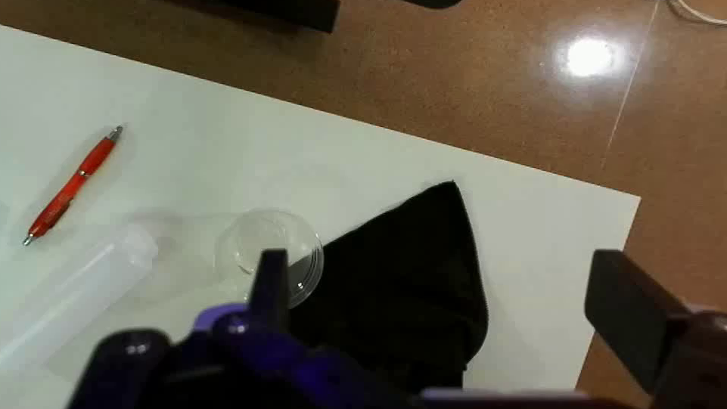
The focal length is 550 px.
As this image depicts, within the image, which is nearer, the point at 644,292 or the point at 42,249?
the point at 644,292

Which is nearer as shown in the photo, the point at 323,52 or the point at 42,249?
the point at 42,249

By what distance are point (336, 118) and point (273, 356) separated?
46.4cm

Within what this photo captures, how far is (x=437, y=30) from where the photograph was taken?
1404 millimetres

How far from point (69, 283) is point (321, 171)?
257mm

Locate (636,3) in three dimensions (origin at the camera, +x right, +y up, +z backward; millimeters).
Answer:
(725, 536, -1529)

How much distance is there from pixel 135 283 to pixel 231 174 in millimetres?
138

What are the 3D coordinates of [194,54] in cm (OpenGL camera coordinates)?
(-39.2, 35.0, -127.1)

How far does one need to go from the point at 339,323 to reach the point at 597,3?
1.308 m

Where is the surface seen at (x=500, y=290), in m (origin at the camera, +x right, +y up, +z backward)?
(0.155, -0.099, -0.643)

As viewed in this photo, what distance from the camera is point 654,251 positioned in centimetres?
166.7

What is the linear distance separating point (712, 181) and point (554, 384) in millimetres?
1288

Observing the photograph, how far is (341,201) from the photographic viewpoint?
1.864ft

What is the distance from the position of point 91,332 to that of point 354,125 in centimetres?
32.8

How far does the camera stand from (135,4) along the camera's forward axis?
122.3 cm

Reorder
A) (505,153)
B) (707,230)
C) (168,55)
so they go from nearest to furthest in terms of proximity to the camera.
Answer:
(168,55) → (505,153) → (707,230)

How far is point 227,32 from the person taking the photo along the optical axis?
1280mm

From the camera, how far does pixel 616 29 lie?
152.7 cm

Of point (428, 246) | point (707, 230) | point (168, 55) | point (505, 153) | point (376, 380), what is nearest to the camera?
point (376, 380)

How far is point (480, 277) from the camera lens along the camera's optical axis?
24.62 inches

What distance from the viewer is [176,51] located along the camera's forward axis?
126.0 centimetres

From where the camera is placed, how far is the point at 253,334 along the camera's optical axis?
0.111m

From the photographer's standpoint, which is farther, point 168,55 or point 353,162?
point 168,55
